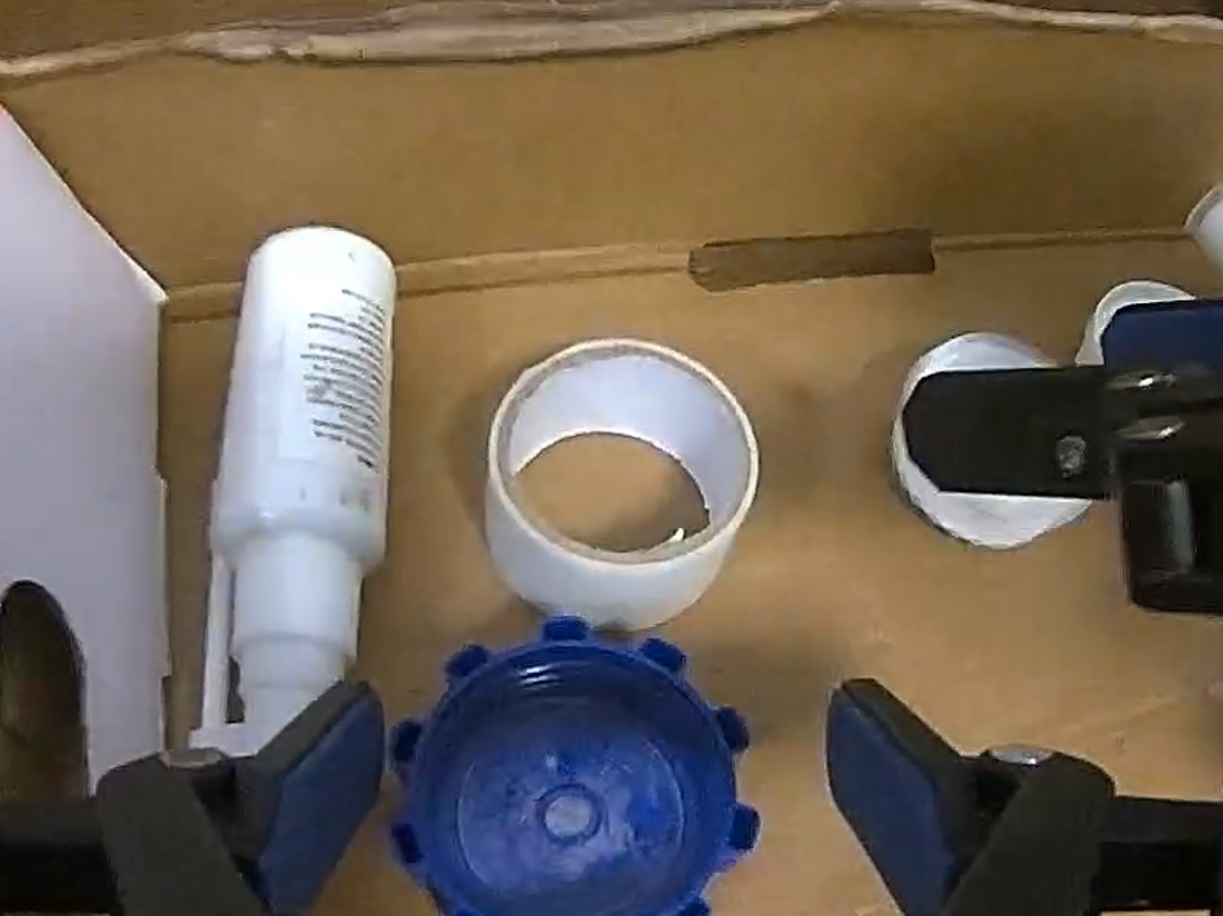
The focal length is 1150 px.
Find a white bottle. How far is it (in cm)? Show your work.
Pixel: (305, 444)
Opposite edges: (211, 485), (386, 498)
Size in pixels = sqrt((386 - 211)**2 + (498 - 485)**2) = 175 px
Actual size ~ 2.9 cm
Depth = focal length * actual size / size in pixels = 1150 * 2.9 / 175 = 19.1 cm
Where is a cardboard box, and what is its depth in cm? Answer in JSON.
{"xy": [613, 43], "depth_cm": 19.2}
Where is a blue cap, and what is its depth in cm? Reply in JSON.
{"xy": [572, 801], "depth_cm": 16.1}
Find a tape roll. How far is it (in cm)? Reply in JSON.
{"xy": [621, 490], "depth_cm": 21.2}
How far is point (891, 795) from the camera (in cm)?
11.6
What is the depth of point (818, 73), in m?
0.208
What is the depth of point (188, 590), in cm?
18.8
